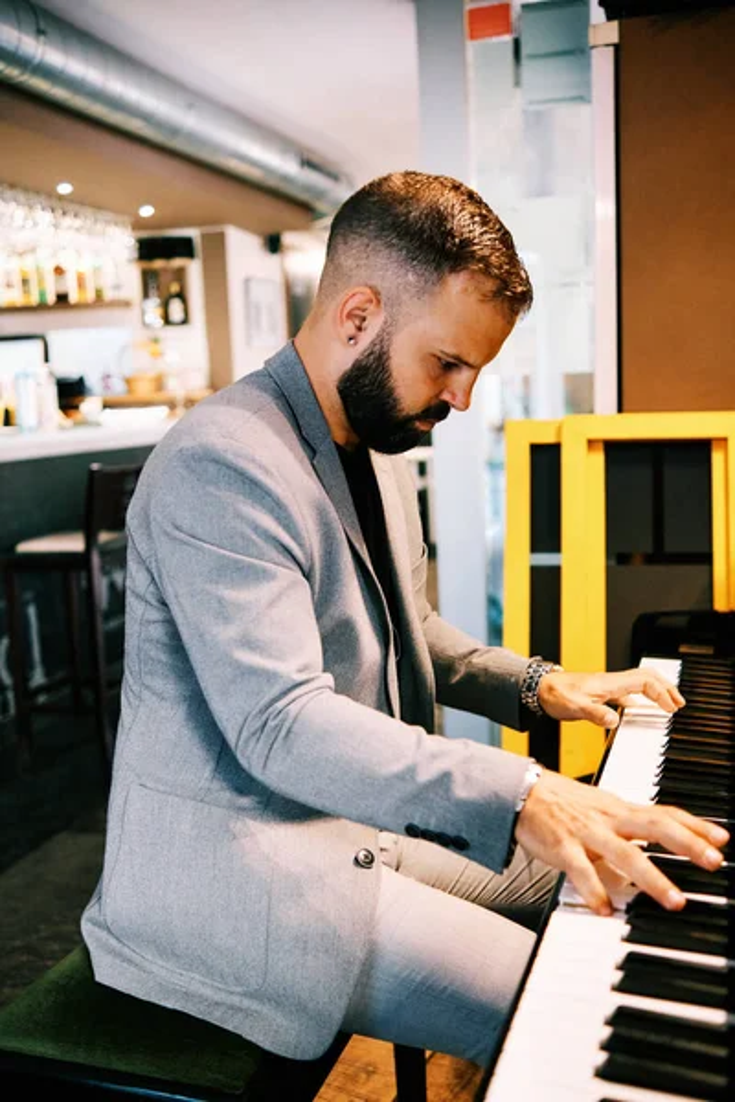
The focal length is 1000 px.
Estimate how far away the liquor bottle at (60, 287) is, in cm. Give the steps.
Edge pixels: (59, 264), (62, 305)
Real span ≈ 39.9 cm
Span in the image = √((62 - 59)² + (305 - 264)²) = 41 px
Depth = focal length × real span / span in the image = 1000 × 39.9 / 41 = 973.2 cm
